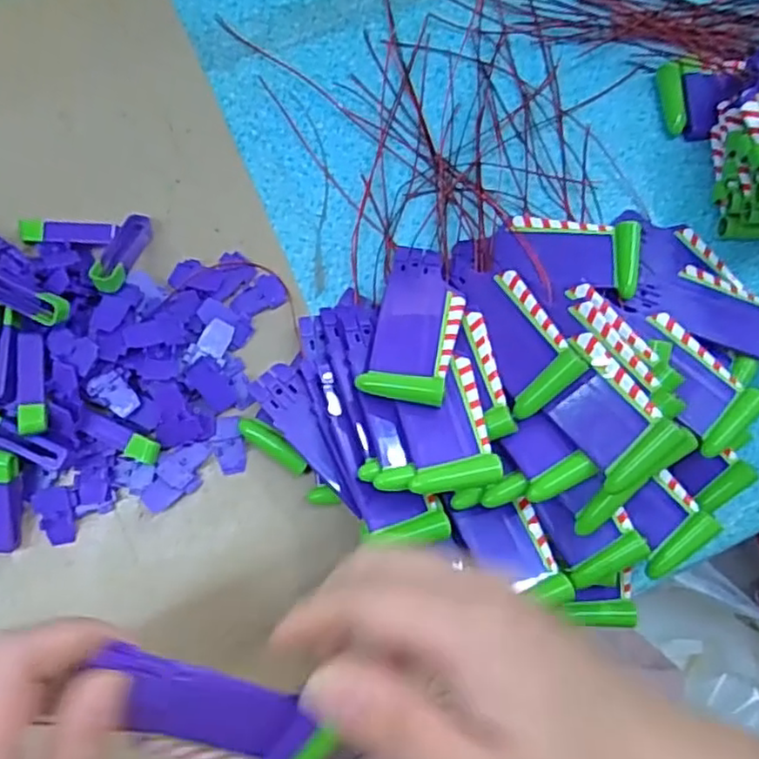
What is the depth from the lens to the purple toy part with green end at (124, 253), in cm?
31.0
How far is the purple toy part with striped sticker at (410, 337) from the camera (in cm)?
30.6
